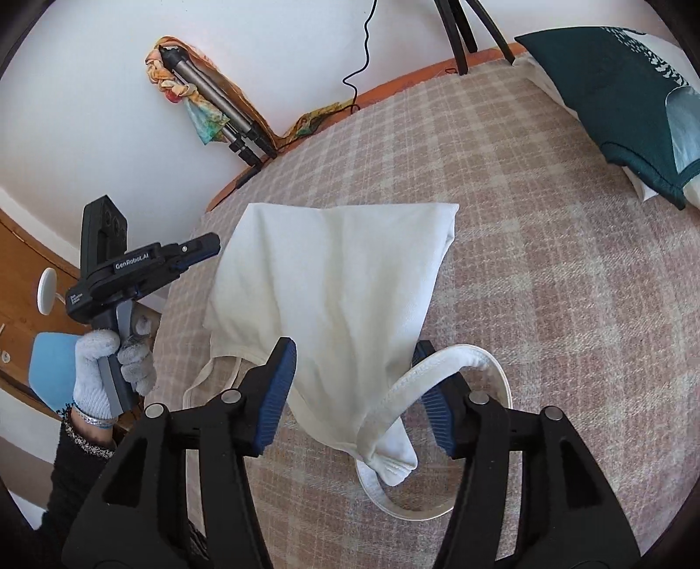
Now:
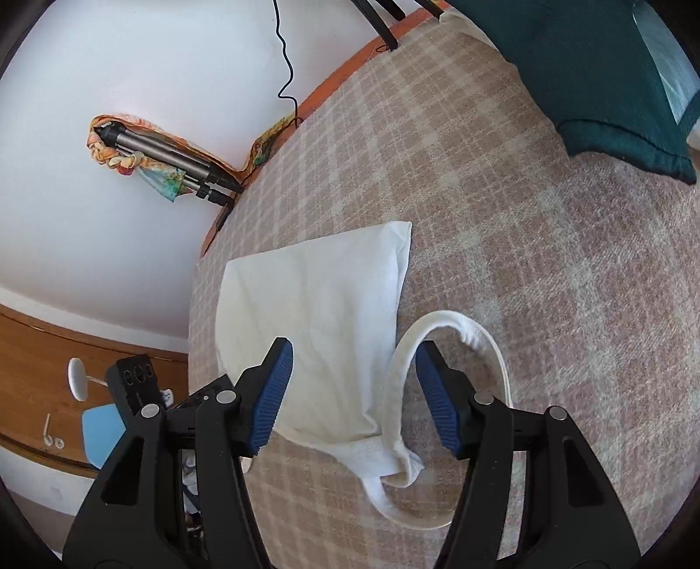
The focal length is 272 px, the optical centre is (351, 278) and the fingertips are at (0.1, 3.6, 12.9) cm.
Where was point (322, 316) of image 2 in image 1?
[351, 276]
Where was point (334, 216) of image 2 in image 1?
[382, 189]
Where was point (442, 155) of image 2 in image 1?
[496, 162]
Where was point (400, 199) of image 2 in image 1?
[453, 186]
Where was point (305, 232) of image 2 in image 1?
[347, 198]
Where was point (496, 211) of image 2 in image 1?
[535, 210]
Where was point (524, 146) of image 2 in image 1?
[562, 172]
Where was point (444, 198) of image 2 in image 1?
[493, 192]
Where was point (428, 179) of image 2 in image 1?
[480, 176]
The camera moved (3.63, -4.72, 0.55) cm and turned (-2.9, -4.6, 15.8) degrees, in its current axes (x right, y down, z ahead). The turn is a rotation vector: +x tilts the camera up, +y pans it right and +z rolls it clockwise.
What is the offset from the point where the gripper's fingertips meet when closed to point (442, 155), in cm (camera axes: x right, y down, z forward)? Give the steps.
Same point in image 1: (496, 162)
Lens distortion: too large to triangulate
Depth ≈ 16.3 cm
Right of the camera ≈ 6.2 cm
Down from the camera ≈ -8.3 cm
Offset = (right, down, depth) - fingertips = (6.2, -8.3, 16.3) - (0.1, 3.6, 12.9) = (6.1, -11.9, 3.4) cm
Would the fingertips close on that exact spot? no
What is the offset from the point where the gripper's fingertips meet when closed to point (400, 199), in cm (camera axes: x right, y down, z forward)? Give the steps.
Same point in image 1: (453, 186)
Lens distortion: too large to triangulate
Depth ≈ 18.0 cm
Right of the camera ≈ 3.4 cm
Down from the camera ≈ -5.4 cm
Offset = (right, down, depth) - fingertips = (3.4, -5.4, 18.0) - (0.1, 3.6, 12.9) = (3.3, -9.0, 5.1) cm
Would the fingertips close on that exact spot? no
